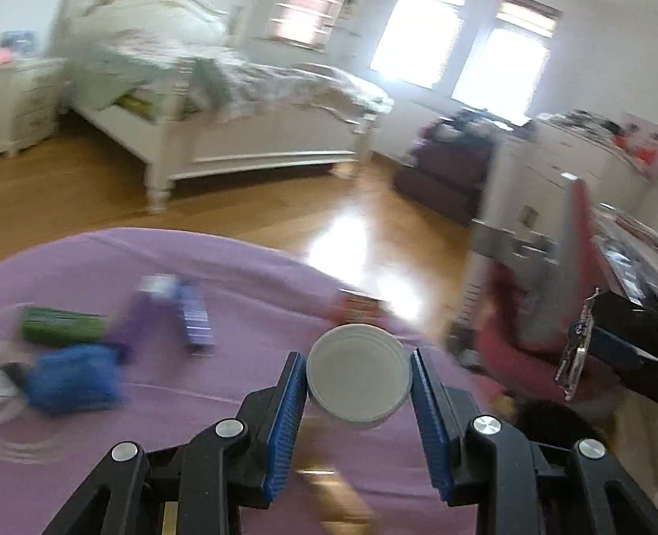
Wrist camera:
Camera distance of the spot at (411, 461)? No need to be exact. 24 cm
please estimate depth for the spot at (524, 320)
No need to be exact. 70 cm
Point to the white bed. (228, 119)
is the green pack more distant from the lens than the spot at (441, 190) Nope
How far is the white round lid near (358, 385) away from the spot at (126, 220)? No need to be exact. 157 cm
